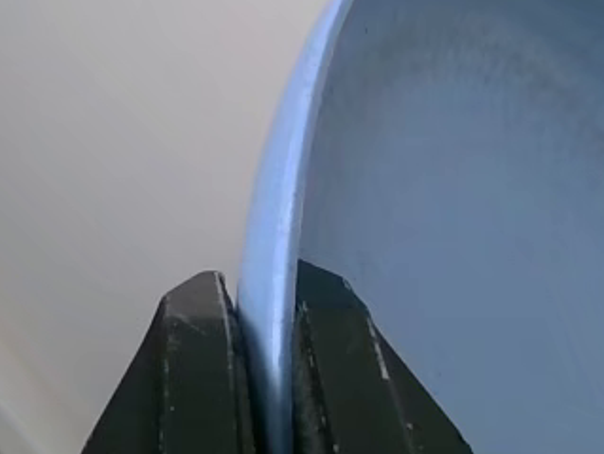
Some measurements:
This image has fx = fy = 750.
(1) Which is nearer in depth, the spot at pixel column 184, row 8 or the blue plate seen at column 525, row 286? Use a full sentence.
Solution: Between the spot at pixel column 184, row 8 and the blue plate seen at column 525, row 286, the one closer to the camera is the blue plate seen at column 525, row 286.
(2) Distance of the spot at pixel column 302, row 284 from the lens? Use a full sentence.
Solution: Looking through the camera, the spot at pixel column 302, row 284 is about 0.080 m away.
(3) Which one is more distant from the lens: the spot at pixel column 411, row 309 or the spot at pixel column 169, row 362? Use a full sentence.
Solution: Checking the spot at pixel column 411, row 309 against the spot at pixel column 169, row 362, the farther from the camera turns out to be the spot at pixel column 411, row 309.
